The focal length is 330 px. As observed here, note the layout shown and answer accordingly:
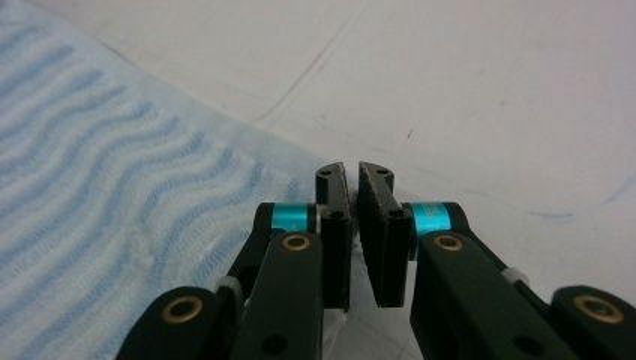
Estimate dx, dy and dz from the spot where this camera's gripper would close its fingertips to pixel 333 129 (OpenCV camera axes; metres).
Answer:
(-0.002, -0.028, 0.027)

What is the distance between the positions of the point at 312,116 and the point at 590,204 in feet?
0.35

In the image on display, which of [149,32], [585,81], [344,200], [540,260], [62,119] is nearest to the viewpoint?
[344,200]

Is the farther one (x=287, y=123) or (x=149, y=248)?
(x=287, y=123)

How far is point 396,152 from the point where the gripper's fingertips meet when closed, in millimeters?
34

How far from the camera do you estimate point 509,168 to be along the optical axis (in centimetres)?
12.0

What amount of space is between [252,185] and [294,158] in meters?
0.02

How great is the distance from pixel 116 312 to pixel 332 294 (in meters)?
0.09

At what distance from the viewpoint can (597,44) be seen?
139 millimetres

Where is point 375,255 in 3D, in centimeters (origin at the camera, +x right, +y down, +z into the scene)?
(1.5, 1.9, 8.2)

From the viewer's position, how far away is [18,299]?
4.82 inches

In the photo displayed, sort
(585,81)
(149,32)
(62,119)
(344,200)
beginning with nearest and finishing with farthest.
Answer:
(344,200)
(585,81)
(62,119)
(149,32)

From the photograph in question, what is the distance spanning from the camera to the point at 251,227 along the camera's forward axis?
0.353ft

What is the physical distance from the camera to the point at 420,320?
71 millimetres

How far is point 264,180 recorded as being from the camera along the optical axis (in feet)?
0.43

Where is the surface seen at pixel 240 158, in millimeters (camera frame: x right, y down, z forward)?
(-33, -9, 140)

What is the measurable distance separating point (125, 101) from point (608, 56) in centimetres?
22.4

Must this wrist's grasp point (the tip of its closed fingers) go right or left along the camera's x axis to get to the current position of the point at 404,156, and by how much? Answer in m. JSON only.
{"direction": "right", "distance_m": 0.025}

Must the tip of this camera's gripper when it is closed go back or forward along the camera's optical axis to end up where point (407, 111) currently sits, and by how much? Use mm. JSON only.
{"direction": "forward", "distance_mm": 26}

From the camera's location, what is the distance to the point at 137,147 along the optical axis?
15.1cm

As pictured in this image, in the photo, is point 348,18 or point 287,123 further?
point 348,18

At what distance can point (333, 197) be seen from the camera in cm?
8.5

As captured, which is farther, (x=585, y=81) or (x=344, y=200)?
(x=585, y=81)

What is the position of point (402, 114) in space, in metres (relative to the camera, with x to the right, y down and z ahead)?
(0.036, -0.027, 0.138)

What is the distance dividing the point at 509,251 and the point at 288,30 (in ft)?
0.48

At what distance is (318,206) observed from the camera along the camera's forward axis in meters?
0.09

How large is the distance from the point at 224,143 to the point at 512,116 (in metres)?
0.12
